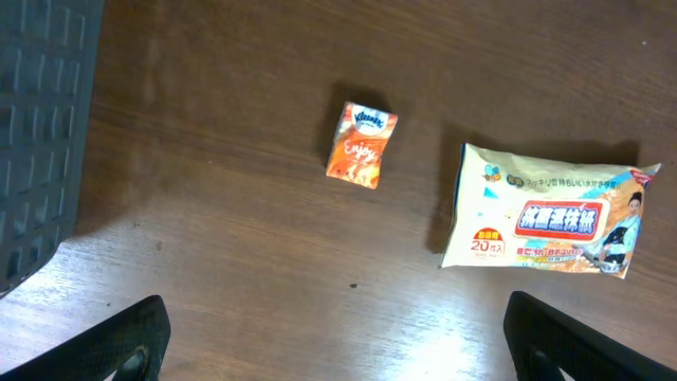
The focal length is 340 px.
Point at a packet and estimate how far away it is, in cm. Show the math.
Position in the image: (548, 213)
Edge pixels: (544, 269), (556, 161)
Apparent size = √((556 - 544)² + (269 - 161)²) = 109 px
True size ≈ 11.5 cm
Distance from the camera = focal length · true size / apparent size = 340 · 11.5 / 109 = 35.9 cm
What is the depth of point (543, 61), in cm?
35.5
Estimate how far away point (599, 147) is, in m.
0.379
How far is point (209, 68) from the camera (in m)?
0.332
